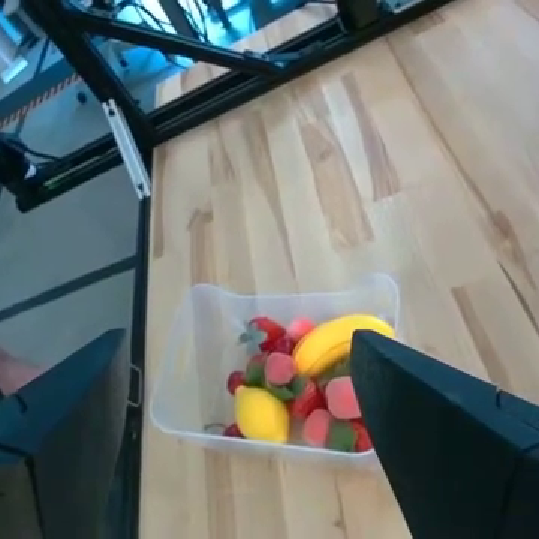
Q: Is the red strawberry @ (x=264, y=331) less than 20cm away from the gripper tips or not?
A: no
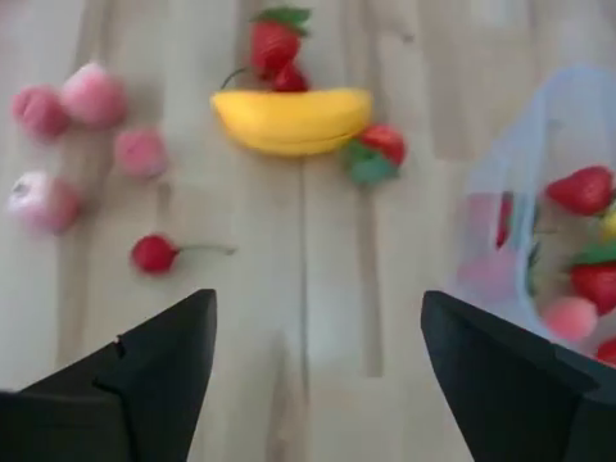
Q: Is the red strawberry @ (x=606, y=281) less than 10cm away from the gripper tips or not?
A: no
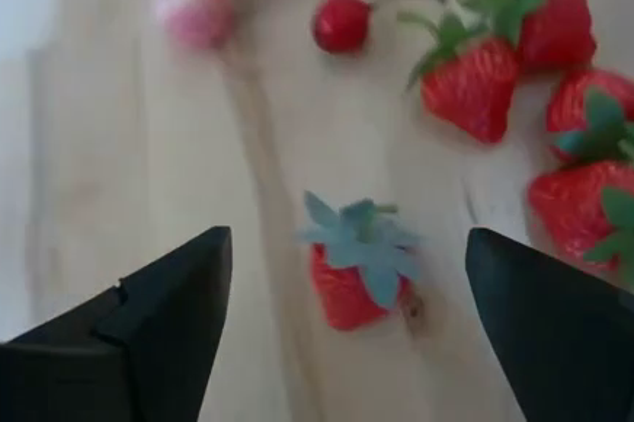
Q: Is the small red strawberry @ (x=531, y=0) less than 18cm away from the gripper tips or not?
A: yes
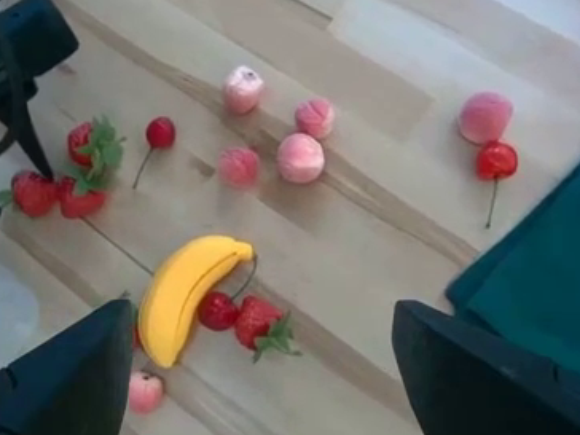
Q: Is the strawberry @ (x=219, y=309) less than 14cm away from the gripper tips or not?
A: no
